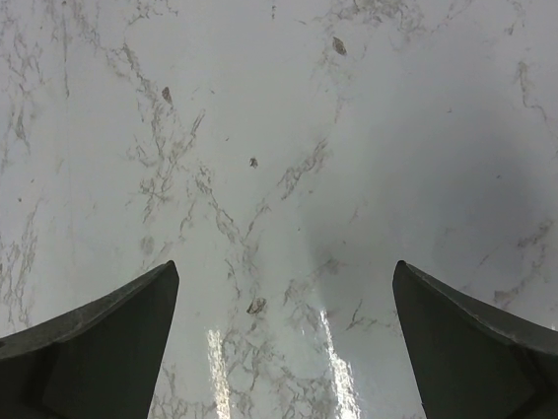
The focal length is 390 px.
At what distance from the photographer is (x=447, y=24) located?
7.35 inches

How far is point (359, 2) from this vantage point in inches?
8.35

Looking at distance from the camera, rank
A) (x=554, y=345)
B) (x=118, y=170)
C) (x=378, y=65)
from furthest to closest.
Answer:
(x=118, y=170) > (x=378, y=65) > (x=554, y=345)

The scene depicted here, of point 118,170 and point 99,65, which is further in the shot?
point 99,65

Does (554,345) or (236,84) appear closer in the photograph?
(554,345)

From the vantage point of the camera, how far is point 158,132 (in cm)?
27.4

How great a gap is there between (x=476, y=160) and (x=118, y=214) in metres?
0.235

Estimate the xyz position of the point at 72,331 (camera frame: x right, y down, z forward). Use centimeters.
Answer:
(-4.6, 2.7, 8.5)

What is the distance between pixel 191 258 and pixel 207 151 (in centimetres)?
6.9

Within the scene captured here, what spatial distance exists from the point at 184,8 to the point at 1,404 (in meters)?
0.281

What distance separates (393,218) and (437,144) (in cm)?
4.0

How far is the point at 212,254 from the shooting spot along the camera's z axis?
9.24 inches

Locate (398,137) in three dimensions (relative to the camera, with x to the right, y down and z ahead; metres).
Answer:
(0.059, -0.035, 0.190)

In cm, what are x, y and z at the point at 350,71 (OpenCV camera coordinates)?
(3.9, -7.4, 20.8)

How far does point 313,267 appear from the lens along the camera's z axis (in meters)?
0.202

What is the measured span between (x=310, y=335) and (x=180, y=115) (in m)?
0.168

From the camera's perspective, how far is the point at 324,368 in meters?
0.190

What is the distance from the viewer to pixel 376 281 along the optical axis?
0.184 metres

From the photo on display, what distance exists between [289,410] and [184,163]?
16.3 centimetres

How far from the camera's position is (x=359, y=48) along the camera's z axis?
0.208 meters

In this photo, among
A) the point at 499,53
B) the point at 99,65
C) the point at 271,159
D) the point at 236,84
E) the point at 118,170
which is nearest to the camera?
the point at 499,53

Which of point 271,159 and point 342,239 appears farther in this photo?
point 271,159

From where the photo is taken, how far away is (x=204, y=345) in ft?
0.747
